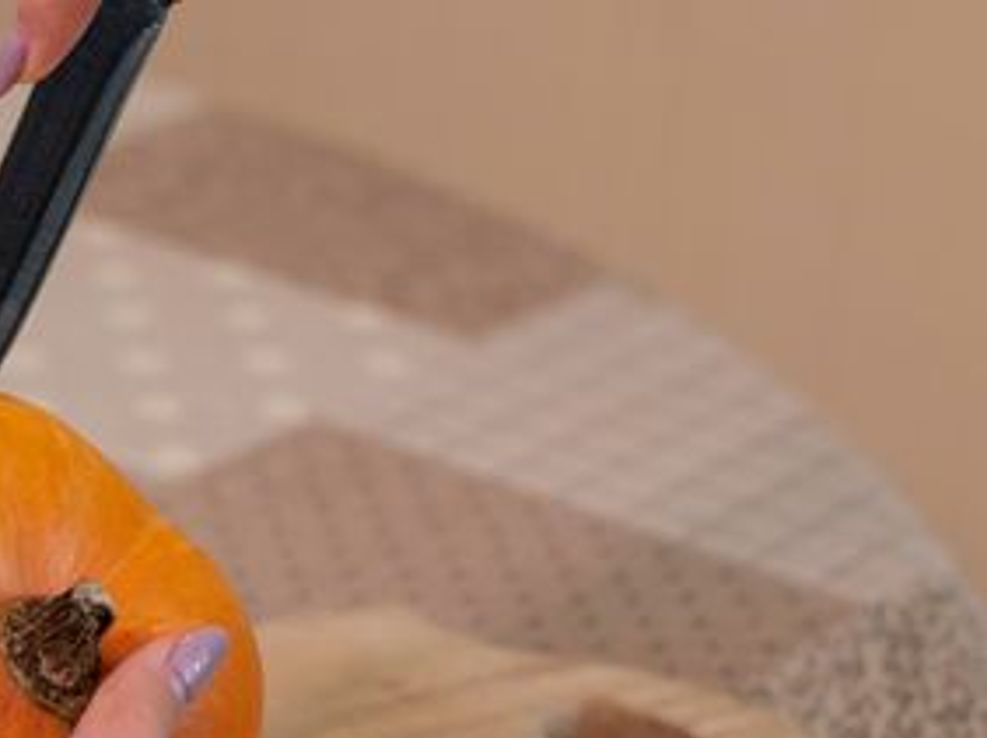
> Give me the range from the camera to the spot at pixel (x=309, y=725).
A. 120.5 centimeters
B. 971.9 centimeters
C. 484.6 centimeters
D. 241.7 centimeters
A.
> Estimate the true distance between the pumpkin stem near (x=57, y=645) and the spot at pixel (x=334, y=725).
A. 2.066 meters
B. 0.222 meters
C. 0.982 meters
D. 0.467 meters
B.
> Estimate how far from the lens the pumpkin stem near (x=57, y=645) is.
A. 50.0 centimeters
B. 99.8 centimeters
B.
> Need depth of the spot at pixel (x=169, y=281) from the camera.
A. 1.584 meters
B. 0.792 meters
A.
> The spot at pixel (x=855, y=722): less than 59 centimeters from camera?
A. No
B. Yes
A.
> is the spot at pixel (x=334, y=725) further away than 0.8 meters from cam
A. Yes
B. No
A.
